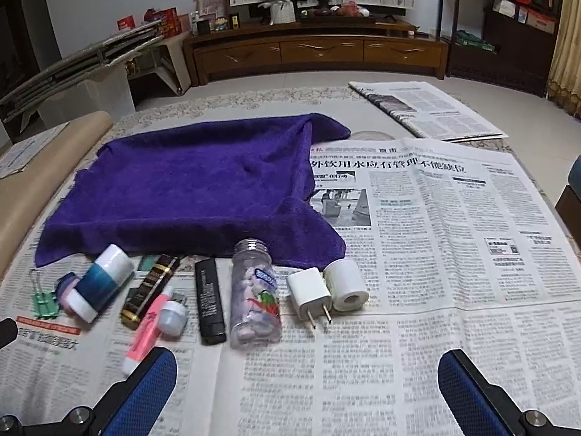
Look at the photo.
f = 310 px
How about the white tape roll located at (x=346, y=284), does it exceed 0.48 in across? yes
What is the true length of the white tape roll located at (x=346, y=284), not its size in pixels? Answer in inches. 1.7 in
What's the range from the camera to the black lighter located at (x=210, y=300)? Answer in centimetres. 24.1 cm
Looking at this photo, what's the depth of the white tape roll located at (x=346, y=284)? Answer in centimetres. 22.9 cm
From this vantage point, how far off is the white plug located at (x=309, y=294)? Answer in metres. 0.226 m
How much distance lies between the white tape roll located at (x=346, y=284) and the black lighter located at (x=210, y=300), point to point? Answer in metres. 0.110 m
